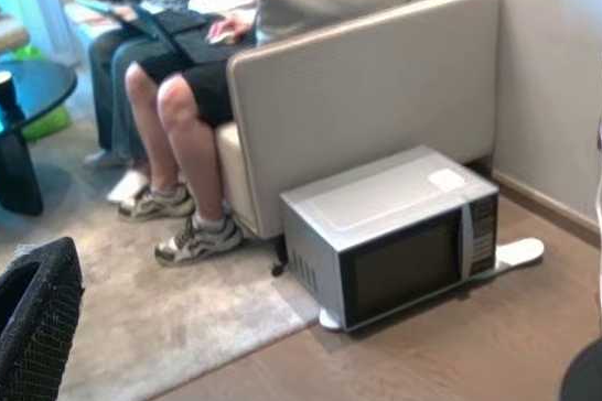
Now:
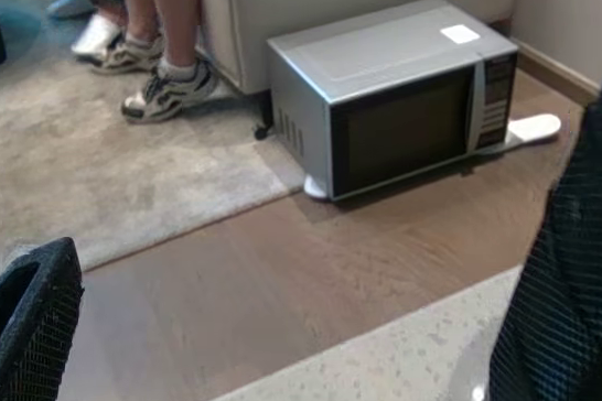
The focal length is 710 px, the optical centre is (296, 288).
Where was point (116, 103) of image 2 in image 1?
[147, 248]
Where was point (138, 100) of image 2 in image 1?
[171, 246]
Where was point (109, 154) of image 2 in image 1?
[143, 297]
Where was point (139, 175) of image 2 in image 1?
[171, 315]
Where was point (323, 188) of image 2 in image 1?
[336, 320]
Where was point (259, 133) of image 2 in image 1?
[276, 271]
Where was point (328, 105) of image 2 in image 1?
[336, 252]
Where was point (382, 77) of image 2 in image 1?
[381, 224]
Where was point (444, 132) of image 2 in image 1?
[440, 264]
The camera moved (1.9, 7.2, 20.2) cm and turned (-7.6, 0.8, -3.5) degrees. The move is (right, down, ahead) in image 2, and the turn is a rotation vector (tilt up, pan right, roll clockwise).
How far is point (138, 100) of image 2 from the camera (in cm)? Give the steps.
Match in image 1: (171, 246)
Lens distortion: small
Without the rotation = (171, 246) rotated by (7.6, -0.8, 3.5) degrees = (164, 142)
Parallax in y = 142 - 100 = 42 px
Pixels from centre = 142 - 288 = -146 px
Depth = (focal length · move down - pixels from centre · move ahead) / parallax = (710 · 7.2 - (-146) · 20.2) / 42 = (5112 - (-2949.2)) / 42 = 8061.2 / 42 = 191.9 cm
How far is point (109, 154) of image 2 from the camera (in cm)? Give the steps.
Match in image 1: (143, 297)
Lens distortion: small
Without the rotation = (143, 297) rotated by (7.6, -0.8, 3.5) degrees = (134, 193)
Parallax in y = 193 - 154 = 39 px
Pixels from centre = 193 - 288 = -95 px
Depth = (focal length · move down - pixels from centre · move ahead) / parallax = (710 · 7.2 - (-95) · 20.2) / 39 = (5112 - (-1919)) / 39 = 7031 / 39 = 180.3 cm
